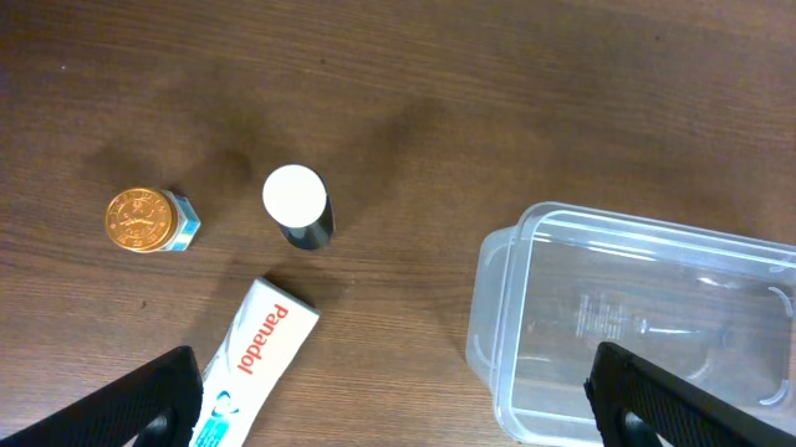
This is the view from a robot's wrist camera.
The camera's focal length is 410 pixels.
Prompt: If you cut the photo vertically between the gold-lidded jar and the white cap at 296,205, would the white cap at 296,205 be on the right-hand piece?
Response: yes

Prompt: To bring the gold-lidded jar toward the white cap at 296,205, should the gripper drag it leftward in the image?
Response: no

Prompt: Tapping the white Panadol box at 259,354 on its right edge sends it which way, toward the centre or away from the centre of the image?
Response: away from the centre

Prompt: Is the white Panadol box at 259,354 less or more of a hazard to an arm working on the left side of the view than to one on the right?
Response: more

